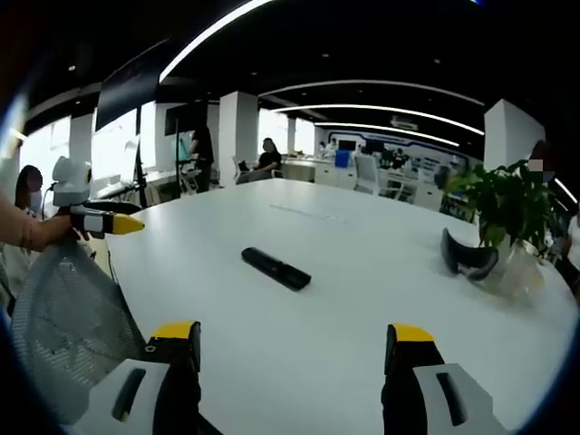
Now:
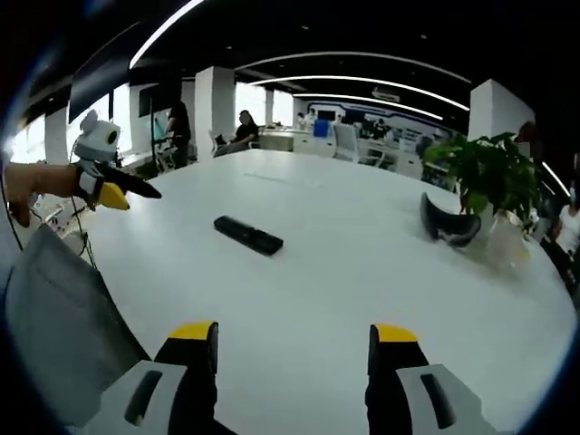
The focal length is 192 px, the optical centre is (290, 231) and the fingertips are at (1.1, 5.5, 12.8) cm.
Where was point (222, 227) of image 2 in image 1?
[250, 258]
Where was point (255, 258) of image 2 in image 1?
[283, 293]
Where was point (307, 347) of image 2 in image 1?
[331, 378]
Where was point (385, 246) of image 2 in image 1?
[408, 283]
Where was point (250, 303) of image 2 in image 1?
[278, 336]
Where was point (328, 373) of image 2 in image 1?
[350, 402]
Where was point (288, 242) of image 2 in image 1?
[315, 278]
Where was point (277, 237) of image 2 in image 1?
[305, 273]
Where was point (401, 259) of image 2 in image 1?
[422, 295]
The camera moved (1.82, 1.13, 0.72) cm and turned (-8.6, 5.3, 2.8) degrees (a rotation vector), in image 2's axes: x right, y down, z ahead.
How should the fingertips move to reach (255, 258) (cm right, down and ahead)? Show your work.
In image 1: (283, 293)
Lens distortion: small
Without the rotation = (283, 293) rotated by (8.6, -5.3, -2.8) degrees = (268, 263)
Parallax in x = 268 - 255 = 13 px
Pixels from centre = 268 - 290 = -22 px
Depth = (focal length · move right - pixels from centre · move ahead) / parallax = (192 · 1.82 - (-22) · 0.72) / 13 = (349.44 - (-15.84)) / 13 = 365.28 / 13 = 28.1 cm
Right of the camera ≈ -5.3 cm
Down from the camera ≈ 4.1 cm
From the fingertips = (right, down, depth) - fingertips = (-5.3, 4.1, 28.1) - (1.1, 5.5, 12.8) = (-6.4, -1.4, 15.3) cm
Between the fingers? no
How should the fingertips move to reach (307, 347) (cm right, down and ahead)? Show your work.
In image 1: (331, 378)
Lens distortion: too large to triangulate
Depth by eye ≈ 16.9 cm
Right of the camera ≈ 1.7 cm
Down from the camera ≈ 11.9 cm
From the fingertips = (right, down, depth) - fingertips = (1.7, 11.9, 16.9) - (1.1, 5.5, 12.8) = (0.6, 6.4, 4.1) cm
Between the fingers? no
